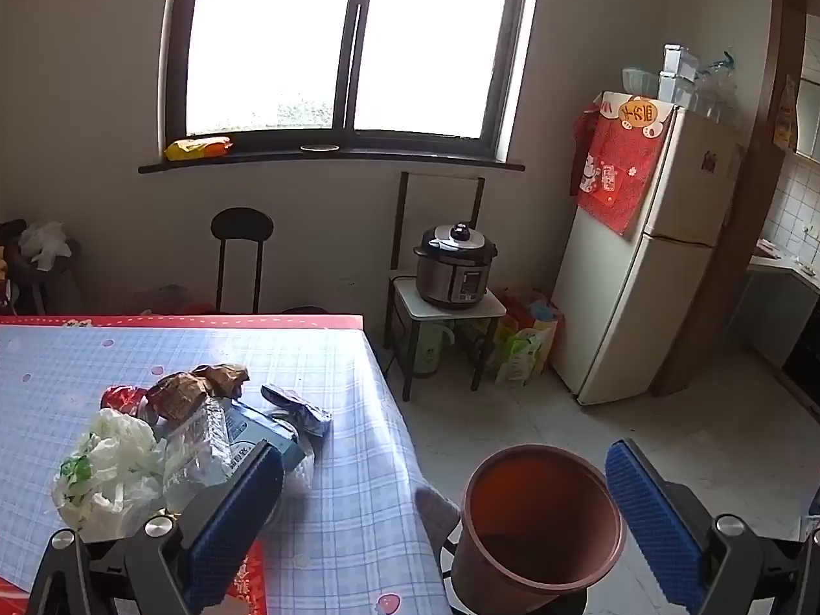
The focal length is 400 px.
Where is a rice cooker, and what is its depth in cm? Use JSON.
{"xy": [455, 256], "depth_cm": 137.0}
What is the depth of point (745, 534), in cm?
6.0
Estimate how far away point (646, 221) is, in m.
1.31
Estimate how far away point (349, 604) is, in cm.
35.0
